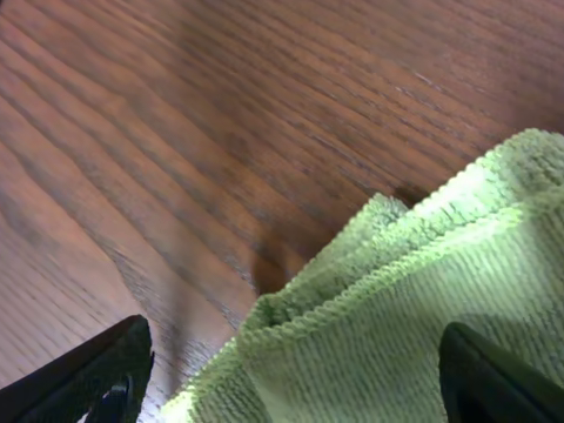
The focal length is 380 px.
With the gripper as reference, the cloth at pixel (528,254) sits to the right.
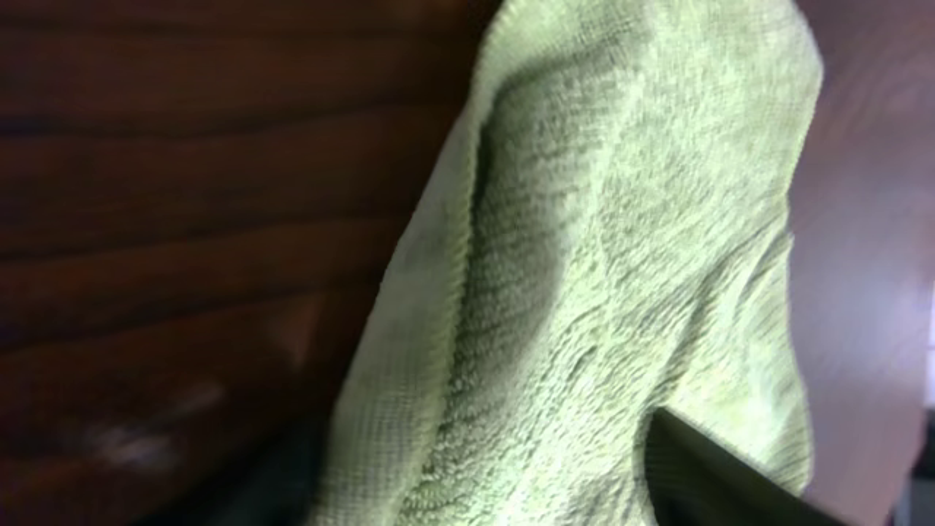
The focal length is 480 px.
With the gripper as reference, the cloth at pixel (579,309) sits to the right.
